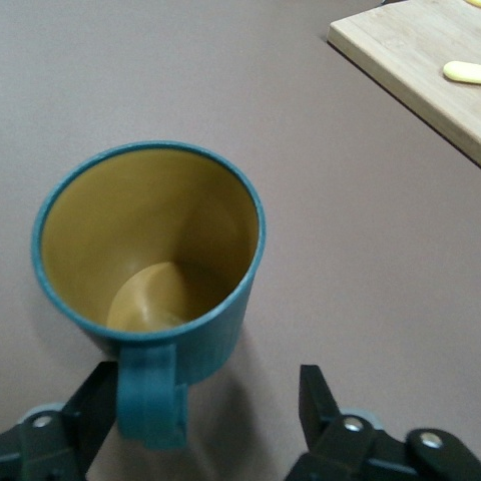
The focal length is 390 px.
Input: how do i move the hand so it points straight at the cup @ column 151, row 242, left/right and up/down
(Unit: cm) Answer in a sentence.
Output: The offset is 3.4 centimetres to the left and 5.9 centimetres up.
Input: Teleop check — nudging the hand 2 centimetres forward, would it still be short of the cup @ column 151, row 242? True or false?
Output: true
